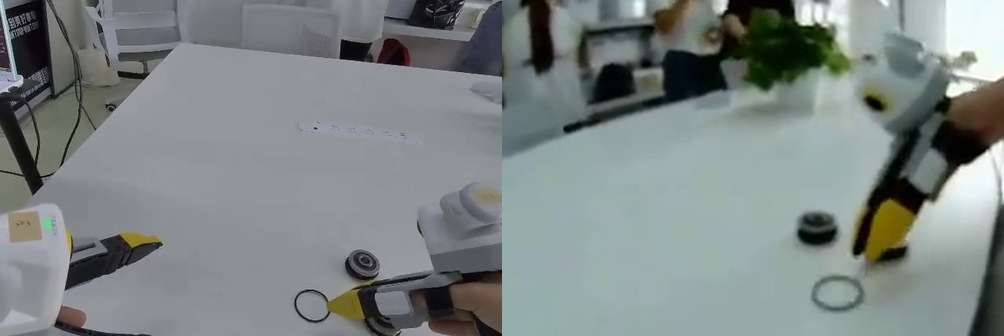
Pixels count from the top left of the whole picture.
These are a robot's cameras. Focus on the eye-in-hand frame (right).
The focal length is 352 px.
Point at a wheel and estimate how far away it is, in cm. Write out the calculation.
Position in the image: (817, 229)
Edges: (796, 228), (838, 228)
Span in the image = 838 - 796 = 42 px
Actual span ~ 4.2 cm
Depth = focal length * actual span / span in the image = 352 * 4.2 / 42 = 35.2 cm
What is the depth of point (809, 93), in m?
1.017
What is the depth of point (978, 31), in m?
4.205
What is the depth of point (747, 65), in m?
0.989
